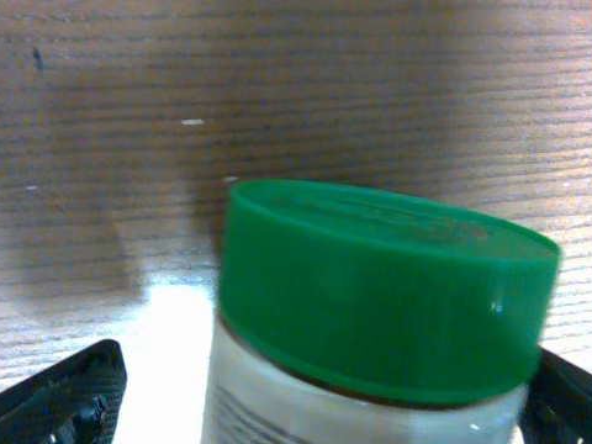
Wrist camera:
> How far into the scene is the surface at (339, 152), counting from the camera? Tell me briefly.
About 11.1cm from the camera.
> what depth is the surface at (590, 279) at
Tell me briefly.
13.4cm, roughly.
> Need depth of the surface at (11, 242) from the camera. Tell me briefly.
10.6cm from the camera.
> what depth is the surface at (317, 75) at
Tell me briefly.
Roughly 10.6cm from the viewpoint.
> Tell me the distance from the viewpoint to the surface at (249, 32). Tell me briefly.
Around 10.1cm.
